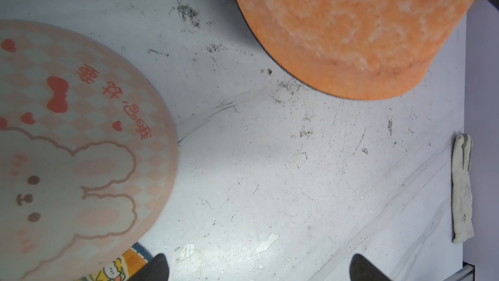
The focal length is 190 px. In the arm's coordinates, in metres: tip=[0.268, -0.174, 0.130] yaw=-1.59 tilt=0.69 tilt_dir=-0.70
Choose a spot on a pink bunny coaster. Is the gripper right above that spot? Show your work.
Pink bunny coaster: at (72, 167)
Where the gripper would land: (213, 215)
Gap right in the picture ~ -0.110 m
Gap up in the picture ~ 0.047 m
Picture right, in the arm's axes = (cos(yaw), sin(yaw)) = (cos(-1.59), sin(-1.59)) = (-0.019, -1.000)
Picture up, in the arm's axes = (-sin(yaw), cos(yaw)) = (1.000, -0.019)
Move = gap right * picture right + gap up * picture up = -0.110 * (-0.019, -1.000) + 0.047 * (1.000, -0.019) = (0.049, 0.109) m
New position = tip + move = (0.268, -0.174) + (0.049, 0.109) = (0.317, -0.065) m
Distance to move = sqrt(0.049**2 + 0.109**2) = 0.120 m
Lined up (within 0.02 m)? 0.120 >= 0.02, so no
